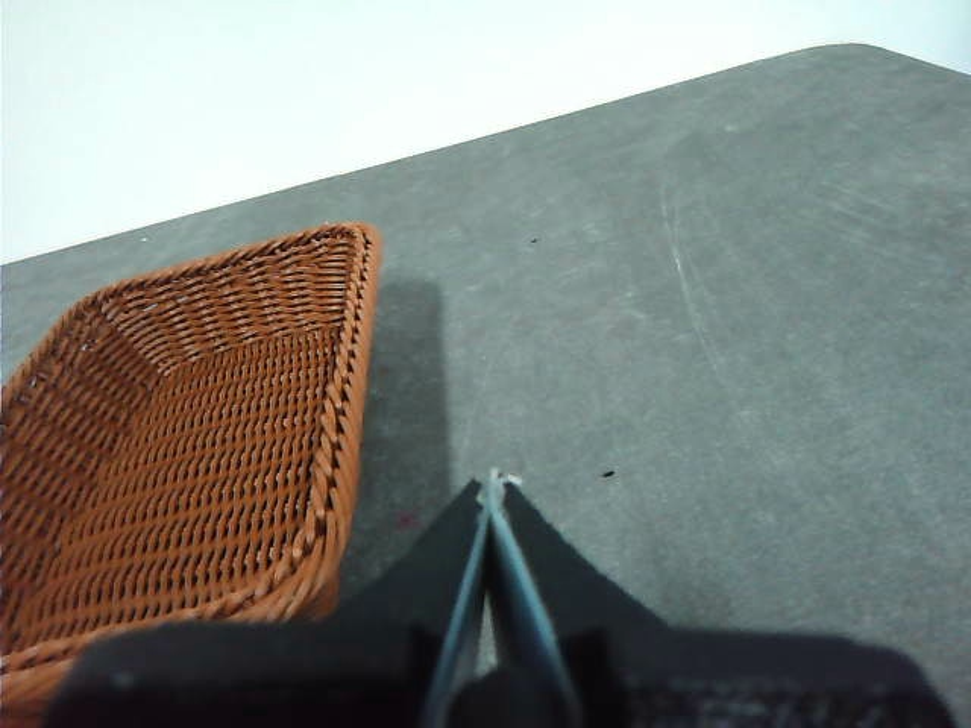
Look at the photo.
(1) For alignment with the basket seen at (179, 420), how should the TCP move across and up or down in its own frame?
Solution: 17.1 centimetres left, 9.2 centimetres down.
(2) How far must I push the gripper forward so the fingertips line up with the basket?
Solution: Approximately 21.9 centimetres.
